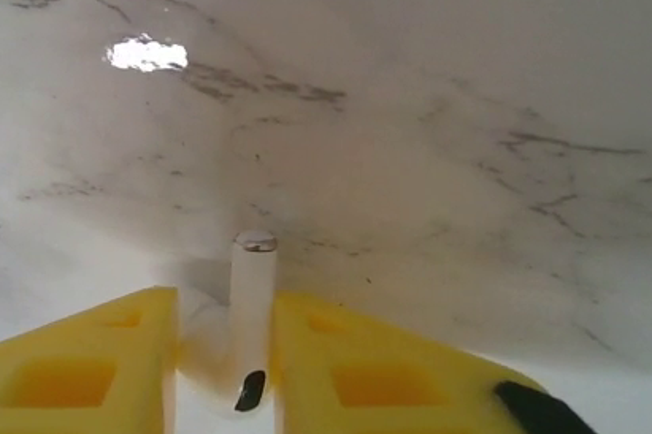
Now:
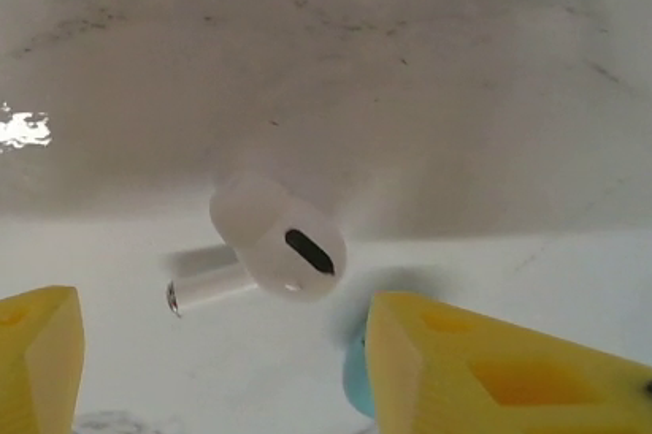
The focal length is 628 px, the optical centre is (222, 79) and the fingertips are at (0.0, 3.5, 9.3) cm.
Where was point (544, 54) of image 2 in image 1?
[524, 307]
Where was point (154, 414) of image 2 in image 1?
out of view
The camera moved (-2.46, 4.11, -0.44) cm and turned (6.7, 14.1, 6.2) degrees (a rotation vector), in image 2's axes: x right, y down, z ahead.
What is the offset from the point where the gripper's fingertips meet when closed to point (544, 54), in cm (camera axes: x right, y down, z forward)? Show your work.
Same point in image 1: (524, 307)
Lens distortion: small
Corrected for the turn = (524, 307) rotated by (-6.7, -14.1, -6.2) degrees = (385, 345)
Parallax in y = 345 - 54 = 291 px
Pixels from centre = 345 - 79 = 266 px
Depth = (focal length * move down - pixels from centre * move ahead) / parallax = (628 * 4.11 - 266 * (-0.44)) / 291 = (2581.08 - (-117.04)) / 291 = 2698.12 / 291 = 9.3 cm
Right of the camera = (x - centre x) * depth / focal length = (544 - 222) * 9.3 / 628 = 4.8 cm
Down from the camera = (y - centre y) * depth / focal length = (54 - 79) * 9.3 / 628 = -0.4 cm
Offset = (right, down, depth) - fingertips = (4.8, -0.4, 9.3) - (0.0, 3.5, 9.3) = (4.8, -3.9, 0.0) cm
Between the fingers? no
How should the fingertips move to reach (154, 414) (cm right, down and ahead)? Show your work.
Same point in image 1: out of view, so can't triangulate
Depth ~ 12.9 cm
Right of the camera = (x - centre x) * depth / focal length = (154 - 222) * 12.9 / 628 = -1.4 cm
Down from the camera = (y - centre y) * depth / focal length = (414 - 79) * 12.9 / 628 = 6.9 cm
Offset = (right, down, depth) - fingertips = (-1.4, 6.9, 12.9) - (0.0, 3.5, 9.3) = (-1.4, 3.4, 3.6) cm
Between the fingers? no
